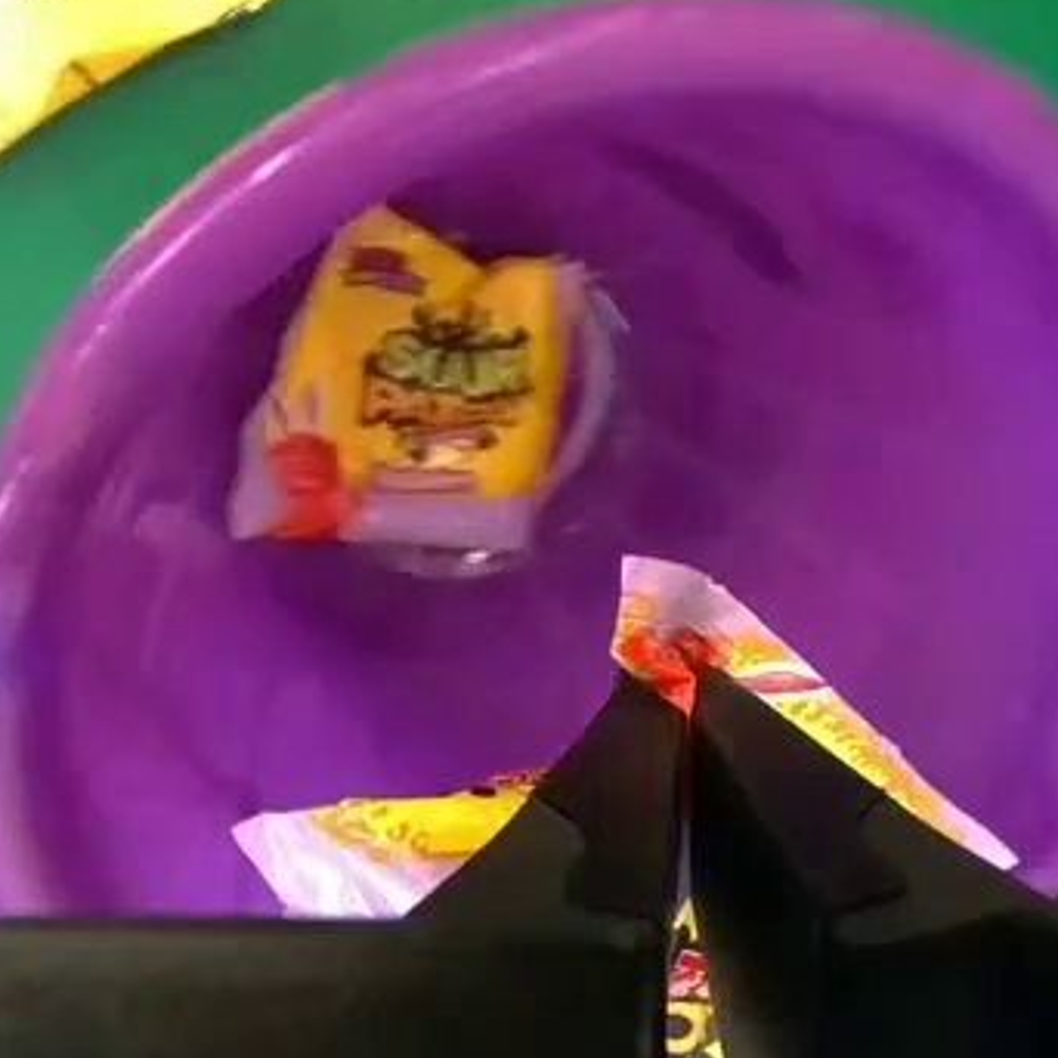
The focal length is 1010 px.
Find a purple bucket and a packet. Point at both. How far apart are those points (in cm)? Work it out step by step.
Purple bucket: at (889, 443), depth ≈ 18.1 cm
Packet: at (403, 425), depth ≈ 22.1 cm
Gap in the image plane ≈ 9.6 cm
Depth gap = 22.1 - 18.1 = 4.0 cm
Total distance = √(gap in the image plane² + depth gap²) = √(9.6² + 4.0²) = 10.4 cm
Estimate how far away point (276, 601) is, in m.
0.217
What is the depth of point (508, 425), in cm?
23.0
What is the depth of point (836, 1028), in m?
0.058
